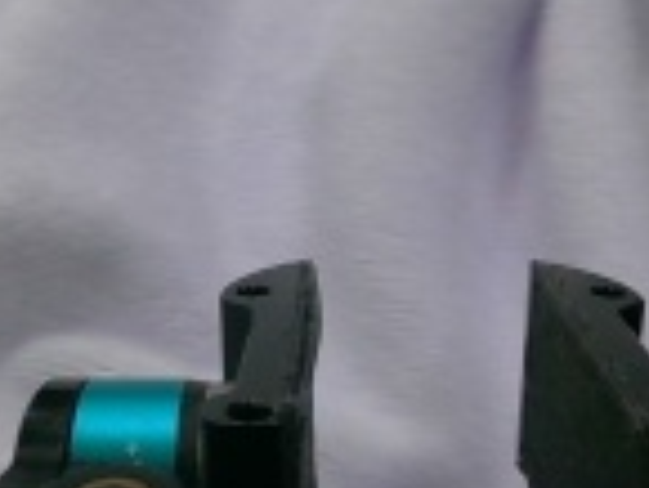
Q1. How far away does the spot at pixel (485, 436) sit from the point where this was shot, in millimetres? Just the number.
A1. 153

Q2. From the camera, how far is the spot at pixel (136, 118), in millimetres? Just the number.
A2. 187

Q3. Say the depth of the spot at pixel (140, 167). (in millimetres) Just the number.
A3. 182

Q4. In this image, which is closer: the spot at pixel (163, 472) or the spot at pixel (6, 266)?
A4. spot at pixel (163, 472)

